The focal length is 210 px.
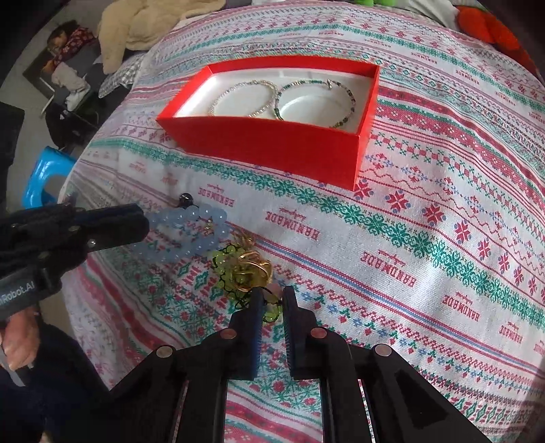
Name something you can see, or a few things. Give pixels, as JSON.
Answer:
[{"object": "bracelet", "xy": [190, 231]}]

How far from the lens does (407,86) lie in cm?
14.1

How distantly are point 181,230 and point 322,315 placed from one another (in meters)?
0.131

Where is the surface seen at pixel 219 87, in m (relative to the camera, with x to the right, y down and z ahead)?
(-0.055, -0.153, 0.166)

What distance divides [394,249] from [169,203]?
0.192m

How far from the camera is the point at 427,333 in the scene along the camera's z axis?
3.93 inches

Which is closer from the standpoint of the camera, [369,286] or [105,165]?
[369,286]

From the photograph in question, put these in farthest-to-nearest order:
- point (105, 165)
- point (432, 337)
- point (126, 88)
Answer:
point (126, 88), point (105, 165), point (432, 337)

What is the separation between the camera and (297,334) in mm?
80

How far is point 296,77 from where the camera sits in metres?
0.139

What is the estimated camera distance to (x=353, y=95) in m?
0.118

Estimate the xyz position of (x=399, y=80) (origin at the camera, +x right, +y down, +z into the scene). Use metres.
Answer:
(0.134, -0.170, 0.145)

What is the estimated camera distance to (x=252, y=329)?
0.270ft

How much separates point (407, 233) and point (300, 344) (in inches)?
3.93

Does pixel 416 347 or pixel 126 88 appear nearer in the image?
pixel 416 347

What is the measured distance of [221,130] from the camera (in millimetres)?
134

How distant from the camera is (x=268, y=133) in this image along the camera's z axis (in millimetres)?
119

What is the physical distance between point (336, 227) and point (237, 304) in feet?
0.269
